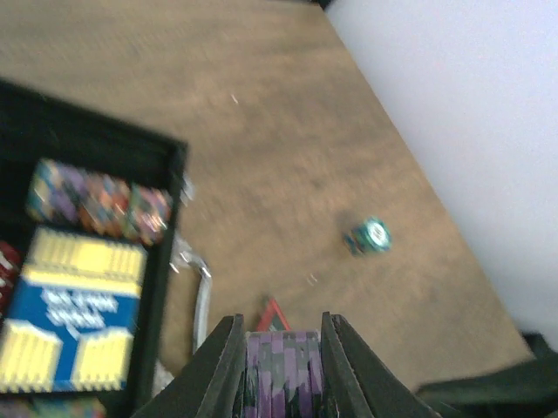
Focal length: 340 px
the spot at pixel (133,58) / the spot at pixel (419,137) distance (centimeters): 47.9
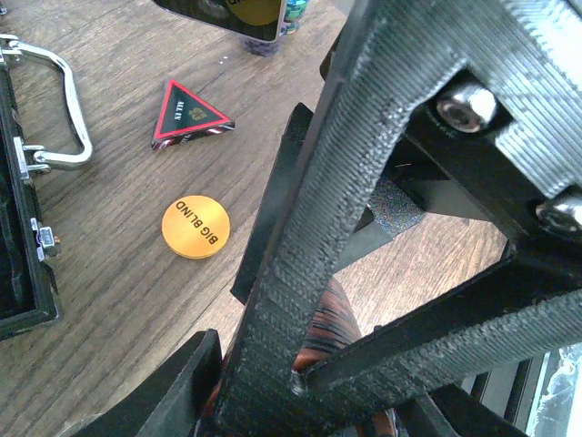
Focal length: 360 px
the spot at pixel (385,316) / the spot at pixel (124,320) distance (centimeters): 18.2
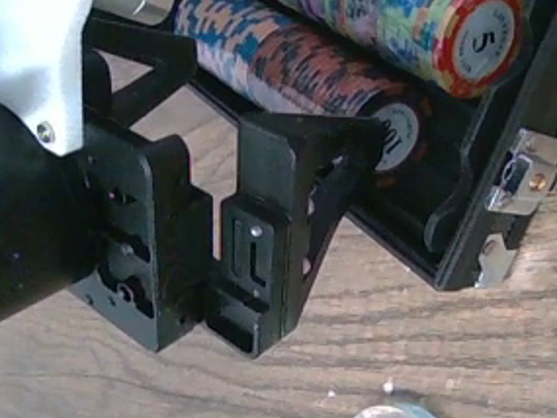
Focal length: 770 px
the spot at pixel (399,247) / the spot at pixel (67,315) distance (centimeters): 34.3
